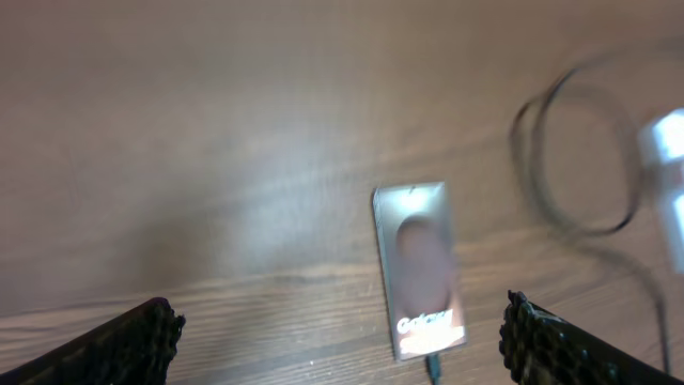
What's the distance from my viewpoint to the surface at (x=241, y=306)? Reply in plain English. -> Depth: 29.7 cm.
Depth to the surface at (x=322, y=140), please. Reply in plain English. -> About 33.6 cm from the camera.
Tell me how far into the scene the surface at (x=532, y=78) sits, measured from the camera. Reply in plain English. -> That's 42.6 cm.
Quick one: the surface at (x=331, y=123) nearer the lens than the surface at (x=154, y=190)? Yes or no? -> No.
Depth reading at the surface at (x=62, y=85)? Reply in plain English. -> It's about 27.7 cm away.
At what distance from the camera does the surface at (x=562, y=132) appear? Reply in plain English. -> About 43.0 cm.
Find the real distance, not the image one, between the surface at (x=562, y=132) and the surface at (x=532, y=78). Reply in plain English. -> About 7.7 cm, straight-line.
